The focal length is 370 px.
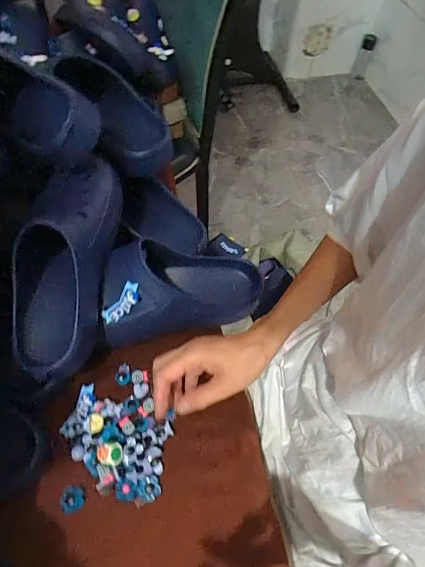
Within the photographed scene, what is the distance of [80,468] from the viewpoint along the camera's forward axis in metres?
0.422

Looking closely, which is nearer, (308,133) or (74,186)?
(74,186)

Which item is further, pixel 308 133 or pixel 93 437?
pixel 308 133

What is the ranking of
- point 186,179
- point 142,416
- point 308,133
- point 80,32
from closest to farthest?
1. point 142,416
2. point 80,32
3. point 186,179
4. point 308,133

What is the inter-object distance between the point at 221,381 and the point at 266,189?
1.335 m

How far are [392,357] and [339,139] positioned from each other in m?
1.708

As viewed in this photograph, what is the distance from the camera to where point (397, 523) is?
0.284 metres

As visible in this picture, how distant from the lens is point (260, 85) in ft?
6.149

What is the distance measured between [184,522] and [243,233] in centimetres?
116.2

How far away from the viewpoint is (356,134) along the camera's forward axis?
1.758 meters

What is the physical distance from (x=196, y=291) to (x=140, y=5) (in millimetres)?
712

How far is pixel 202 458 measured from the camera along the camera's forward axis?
0.429 m

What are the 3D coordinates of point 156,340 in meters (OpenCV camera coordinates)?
(-0.079, 0.080, 0.521)

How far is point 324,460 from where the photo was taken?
419 mm

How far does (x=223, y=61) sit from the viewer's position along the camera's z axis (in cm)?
168.5

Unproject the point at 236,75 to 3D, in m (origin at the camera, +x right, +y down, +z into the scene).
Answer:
(0.118, -1.002, 1.788)

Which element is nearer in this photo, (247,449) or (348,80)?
(247,449)

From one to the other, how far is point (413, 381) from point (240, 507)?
0.877ft

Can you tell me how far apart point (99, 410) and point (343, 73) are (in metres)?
2.127

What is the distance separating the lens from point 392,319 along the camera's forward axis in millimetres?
278

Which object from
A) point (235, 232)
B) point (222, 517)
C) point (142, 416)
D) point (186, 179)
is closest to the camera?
point (222, 517)

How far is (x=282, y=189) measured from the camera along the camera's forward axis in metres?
1.575

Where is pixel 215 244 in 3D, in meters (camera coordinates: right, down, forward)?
(0.012, -0.131, 1.248)
